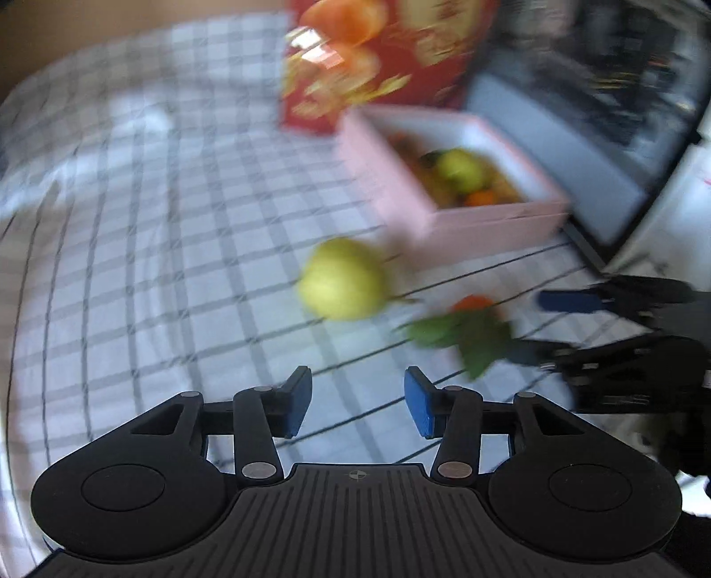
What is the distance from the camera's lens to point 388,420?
211mm

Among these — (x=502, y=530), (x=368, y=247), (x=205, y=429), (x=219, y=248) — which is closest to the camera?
(x=502, y=530)

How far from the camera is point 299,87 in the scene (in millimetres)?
368

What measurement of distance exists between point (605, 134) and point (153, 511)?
1.526 ft

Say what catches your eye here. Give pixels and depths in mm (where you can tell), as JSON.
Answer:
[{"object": "yellow-green pear-like fruit", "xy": [342, 279], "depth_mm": 212}, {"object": "tangerine", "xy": [472, 303]}, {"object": "red printed bag", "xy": [378, 58], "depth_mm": 332}, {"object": "pink box", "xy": [400, 178], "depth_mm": 272}]

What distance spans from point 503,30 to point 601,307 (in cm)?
45.9

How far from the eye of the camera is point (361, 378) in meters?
0.226

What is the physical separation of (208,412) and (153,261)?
22.6 centimetres

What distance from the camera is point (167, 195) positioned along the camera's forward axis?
0.307 m

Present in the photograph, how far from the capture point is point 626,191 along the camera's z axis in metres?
0.261

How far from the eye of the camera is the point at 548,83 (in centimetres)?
35.5

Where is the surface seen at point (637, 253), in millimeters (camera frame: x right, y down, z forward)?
(433, -62, 370)

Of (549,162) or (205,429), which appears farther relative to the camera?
(549,162)

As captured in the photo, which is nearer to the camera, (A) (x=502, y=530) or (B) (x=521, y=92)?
(A) (x=502, y=530)

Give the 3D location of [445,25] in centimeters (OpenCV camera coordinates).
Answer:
(11.2, -33.7, 30.4)

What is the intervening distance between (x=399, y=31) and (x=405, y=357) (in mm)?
369

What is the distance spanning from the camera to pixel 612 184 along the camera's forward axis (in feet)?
0.906

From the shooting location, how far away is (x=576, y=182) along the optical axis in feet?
1.060
